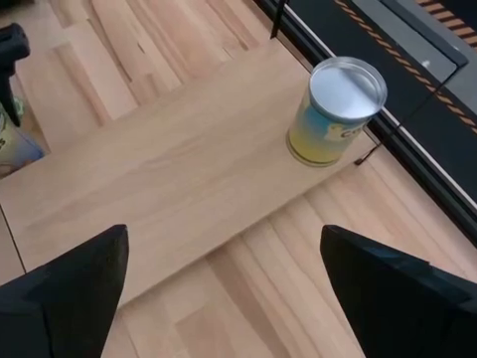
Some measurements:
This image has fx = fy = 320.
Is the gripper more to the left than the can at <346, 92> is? yes
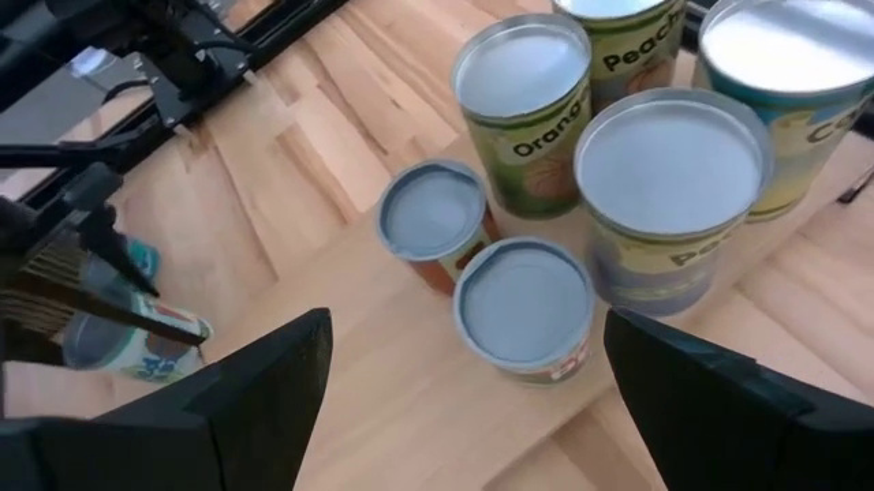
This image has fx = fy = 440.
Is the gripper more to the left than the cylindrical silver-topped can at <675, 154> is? yes
